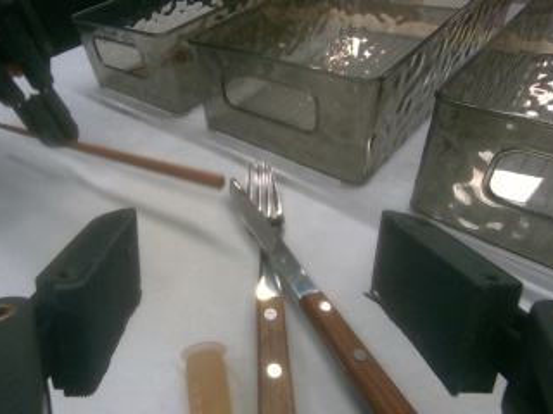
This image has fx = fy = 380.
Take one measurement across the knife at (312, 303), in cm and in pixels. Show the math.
Physical size ≈ 1.3 cm
Opposite edges: (302, 312), (324, 295)
Size in pixels = √((324 - 302)² + (312 - 295)²) = 28 px
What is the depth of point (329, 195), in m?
0.251
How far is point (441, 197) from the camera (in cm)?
20.6
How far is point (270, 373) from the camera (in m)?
0.160
